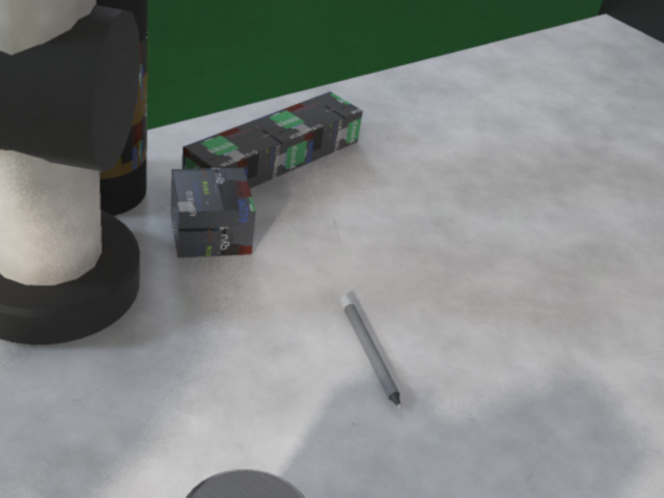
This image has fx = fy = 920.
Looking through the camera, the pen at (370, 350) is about 69.0 cm away.
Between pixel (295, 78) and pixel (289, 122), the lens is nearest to pixel (289, 122).
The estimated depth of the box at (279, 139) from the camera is 85.4 cm.
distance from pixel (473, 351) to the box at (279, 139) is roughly 27.7 cm
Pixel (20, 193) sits 61.0 cm from the camera.
